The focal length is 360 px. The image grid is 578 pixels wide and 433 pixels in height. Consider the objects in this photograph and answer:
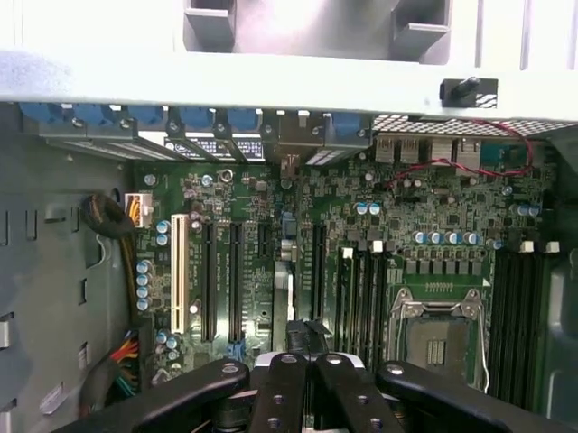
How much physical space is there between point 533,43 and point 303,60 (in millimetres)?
279

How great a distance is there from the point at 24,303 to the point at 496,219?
0.30 m

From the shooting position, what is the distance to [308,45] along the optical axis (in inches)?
10.80

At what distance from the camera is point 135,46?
27.2 cm

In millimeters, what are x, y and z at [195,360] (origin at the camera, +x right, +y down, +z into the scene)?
(-70, 106, 269)

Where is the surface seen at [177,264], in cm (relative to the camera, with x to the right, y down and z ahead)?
(-7.9, 3.1, 25.3)

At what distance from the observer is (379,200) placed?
0.27 metres

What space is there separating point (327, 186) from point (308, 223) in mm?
31

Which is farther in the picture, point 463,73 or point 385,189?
point 385,189

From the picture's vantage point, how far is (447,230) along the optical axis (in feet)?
0.89

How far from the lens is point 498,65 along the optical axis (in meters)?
0.29

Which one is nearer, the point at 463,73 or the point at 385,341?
the point at 463,73

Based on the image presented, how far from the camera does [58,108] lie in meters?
0.14

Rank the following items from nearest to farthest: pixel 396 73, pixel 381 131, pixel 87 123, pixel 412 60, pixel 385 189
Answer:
pixel 396 73 < pixel 87 123 < pixel 381 131 < pixel 385 189 < pixel 412 60

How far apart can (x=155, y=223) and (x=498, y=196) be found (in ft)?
0.86

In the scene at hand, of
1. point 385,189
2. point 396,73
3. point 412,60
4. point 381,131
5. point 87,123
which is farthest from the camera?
point 412,60

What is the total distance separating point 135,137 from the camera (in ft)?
0.51

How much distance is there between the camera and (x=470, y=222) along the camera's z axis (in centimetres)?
27.3

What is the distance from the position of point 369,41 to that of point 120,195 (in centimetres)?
22.2

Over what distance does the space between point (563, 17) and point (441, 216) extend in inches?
7.71

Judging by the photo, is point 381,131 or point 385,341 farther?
point 385,341

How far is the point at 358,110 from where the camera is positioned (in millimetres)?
115

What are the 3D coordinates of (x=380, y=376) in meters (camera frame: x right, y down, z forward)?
(0.026, 0.044, 0.100)
